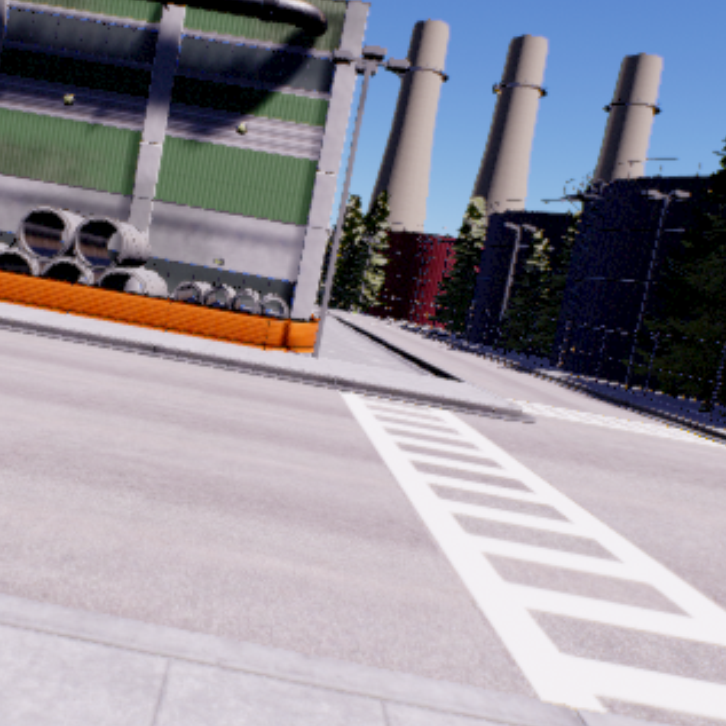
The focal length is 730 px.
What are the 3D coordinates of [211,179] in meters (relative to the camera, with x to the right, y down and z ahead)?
(-6.90, -8.33, 32.09)

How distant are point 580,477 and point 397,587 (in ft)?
27.1

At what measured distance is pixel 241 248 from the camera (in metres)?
32.6

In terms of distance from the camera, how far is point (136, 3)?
3072 cm

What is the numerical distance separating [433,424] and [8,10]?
2771cm

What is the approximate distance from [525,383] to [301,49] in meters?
17.9

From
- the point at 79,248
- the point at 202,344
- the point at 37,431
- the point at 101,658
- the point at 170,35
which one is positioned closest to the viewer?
the point at 101,658

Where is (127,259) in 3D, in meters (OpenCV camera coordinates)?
(-9.07, -3.98, 26.78)

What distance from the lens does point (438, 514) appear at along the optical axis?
9768 millimetres

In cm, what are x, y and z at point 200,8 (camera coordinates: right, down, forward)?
(-699, -1525, 2995)

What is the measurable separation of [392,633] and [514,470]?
810 centimetres

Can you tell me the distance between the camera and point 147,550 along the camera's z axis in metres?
6.36

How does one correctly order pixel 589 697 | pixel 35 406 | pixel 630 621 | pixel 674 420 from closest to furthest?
pixel 589 697, pixel 630 621, pixel 35 406, pixel 674 420

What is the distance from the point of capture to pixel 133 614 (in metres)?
5.19

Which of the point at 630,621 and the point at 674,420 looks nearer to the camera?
the point at 630,621

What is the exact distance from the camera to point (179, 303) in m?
23.5

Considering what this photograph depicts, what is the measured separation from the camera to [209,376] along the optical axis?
17.4 meters

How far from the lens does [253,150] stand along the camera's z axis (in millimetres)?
32191

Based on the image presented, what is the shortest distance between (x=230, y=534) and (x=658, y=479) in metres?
11.2

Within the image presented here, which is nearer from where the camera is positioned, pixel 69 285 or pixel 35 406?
pixel 35 406

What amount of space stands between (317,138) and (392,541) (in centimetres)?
2720

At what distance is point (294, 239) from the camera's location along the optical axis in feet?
108

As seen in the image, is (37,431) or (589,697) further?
(37,431)
